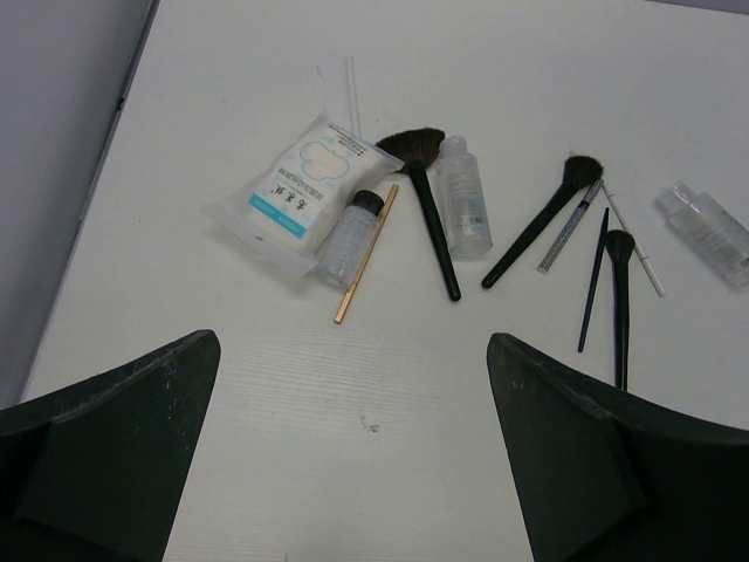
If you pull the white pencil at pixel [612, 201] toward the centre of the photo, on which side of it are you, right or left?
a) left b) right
a
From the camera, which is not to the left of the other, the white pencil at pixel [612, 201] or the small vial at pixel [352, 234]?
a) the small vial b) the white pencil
b
